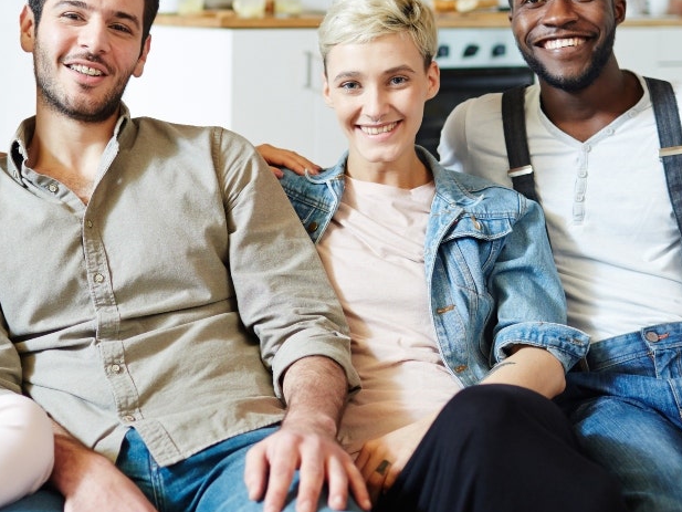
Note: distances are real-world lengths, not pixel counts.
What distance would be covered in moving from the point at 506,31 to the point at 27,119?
2665 millimetres

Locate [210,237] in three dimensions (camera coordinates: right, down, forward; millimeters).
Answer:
(-192, -28, 1670)

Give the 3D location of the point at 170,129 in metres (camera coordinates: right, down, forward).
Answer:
(-0.26, -0.20, 1.76)

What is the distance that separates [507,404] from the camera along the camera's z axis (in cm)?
139

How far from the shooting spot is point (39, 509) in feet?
4.47

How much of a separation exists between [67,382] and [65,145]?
0.37 m

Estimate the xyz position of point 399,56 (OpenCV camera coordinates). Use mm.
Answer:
(90, -306, 1757)

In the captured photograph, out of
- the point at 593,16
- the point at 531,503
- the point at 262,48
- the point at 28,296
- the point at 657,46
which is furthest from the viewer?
the point at 657,46

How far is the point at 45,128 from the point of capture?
1711mm

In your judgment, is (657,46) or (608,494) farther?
(657,46)

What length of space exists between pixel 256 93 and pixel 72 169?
6.49ft

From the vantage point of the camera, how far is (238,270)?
1669 mm

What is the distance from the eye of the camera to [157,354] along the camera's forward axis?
1.59m

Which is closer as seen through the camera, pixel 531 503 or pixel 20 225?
pixel 531 503

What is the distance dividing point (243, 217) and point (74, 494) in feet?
1.63

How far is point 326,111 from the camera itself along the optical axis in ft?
12.3

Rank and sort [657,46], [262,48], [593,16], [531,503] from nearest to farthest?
[531,503]
[593,16]
[262,48]
[657,46]

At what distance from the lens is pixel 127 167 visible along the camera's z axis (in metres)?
1.68

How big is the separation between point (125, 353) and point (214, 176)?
30cm

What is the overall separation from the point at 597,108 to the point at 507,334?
458 mm

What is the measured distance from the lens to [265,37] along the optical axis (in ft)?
11.8

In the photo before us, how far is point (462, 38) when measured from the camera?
402 cm

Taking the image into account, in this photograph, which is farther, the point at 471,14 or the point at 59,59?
the point at 471,14
